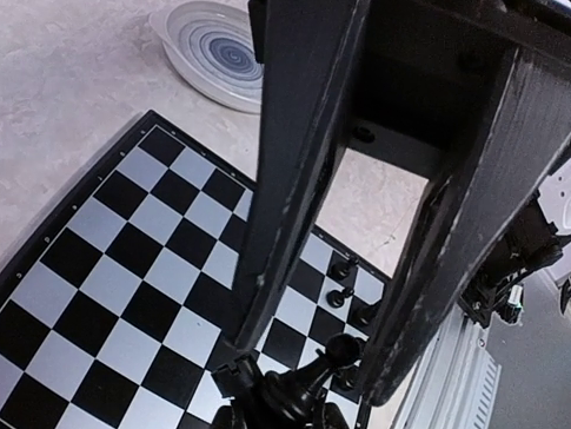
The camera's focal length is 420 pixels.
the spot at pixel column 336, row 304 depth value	0.340 meters
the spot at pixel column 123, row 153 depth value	0.305 meters
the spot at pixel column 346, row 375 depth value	0.306 meters
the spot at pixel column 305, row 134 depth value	0.075 meters
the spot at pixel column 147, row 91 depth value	0.377 meters
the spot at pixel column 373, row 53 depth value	0.088 meters
